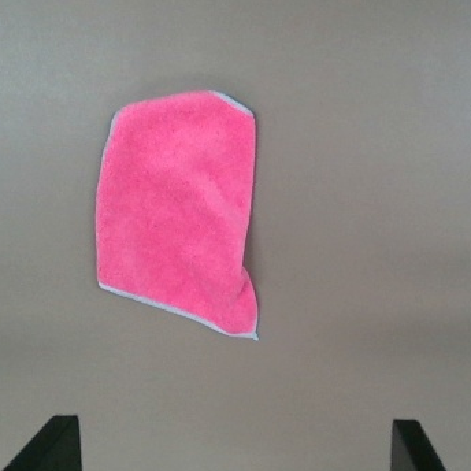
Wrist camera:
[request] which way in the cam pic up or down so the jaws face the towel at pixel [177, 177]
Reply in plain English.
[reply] In the camera picture, the jaws need to travel toward the towel by going up.
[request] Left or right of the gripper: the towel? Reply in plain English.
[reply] For alignment with the towel, the direction of travel is left.
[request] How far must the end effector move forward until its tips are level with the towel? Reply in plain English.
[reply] The approach-axis offset between the TCP and the towel is 40.4 cm.
